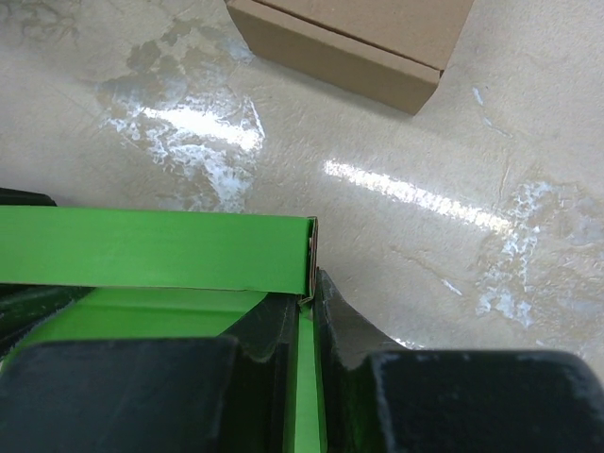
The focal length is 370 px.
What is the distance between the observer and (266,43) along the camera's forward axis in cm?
16.9

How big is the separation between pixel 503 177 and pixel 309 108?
0.11m

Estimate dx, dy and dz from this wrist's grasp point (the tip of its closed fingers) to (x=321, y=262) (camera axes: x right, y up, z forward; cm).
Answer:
(0.8, 0.2, 4.9)

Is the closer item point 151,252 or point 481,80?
point 151,252

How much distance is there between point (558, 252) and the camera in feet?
0.62

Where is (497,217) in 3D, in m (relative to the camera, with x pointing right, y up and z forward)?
(0.097, 0.008, 0.190)

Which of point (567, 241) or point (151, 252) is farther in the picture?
point (567, 241)

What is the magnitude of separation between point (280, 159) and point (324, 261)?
59mm

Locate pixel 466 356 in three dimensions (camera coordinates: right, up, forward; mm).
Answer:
(14, -11, 33)

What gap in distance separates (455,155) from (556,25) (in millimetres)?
79

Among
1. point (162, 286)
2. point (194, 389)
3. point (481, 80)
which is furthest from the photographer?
point (481, 80)

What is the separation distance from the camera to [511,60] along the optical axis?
185mm

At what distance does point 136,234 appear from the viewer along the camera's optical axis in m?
0.11

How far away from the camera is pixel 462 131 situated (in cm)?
18.9

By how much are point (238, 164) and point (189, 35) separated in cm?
7.5

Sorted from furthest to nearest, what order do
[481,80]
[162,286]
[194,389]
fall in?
[481,80] → [162,286] → [194,389]

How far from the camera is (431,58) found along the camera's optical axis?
0.14 metres

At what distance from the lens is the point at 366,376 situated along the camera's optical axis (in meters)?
0.03

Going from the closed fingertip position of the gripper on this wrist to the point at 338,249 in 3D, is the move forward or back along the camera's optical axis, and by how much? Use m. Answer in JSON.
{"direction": "forward", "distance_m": 0.048}

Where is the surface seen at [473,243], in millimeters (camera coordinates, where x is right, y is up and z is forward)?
(85, -6, 191)

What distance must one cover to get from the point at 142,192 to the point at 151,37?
0.08 metres

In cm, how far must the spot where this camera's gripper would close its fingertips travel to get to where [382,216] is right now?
6.6

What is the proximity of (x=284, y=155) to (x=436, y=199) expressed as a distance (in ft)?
0.27

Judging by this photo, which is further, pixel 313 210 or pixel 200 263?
pixel 313 210

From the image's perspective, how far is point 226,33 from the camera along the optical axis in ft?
0.64

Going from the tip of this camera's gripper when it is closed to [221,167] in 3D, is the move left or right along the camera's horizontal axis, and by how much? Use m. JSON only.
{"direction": "left", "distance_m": 0.046}

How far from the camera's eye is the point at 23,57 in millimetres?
206
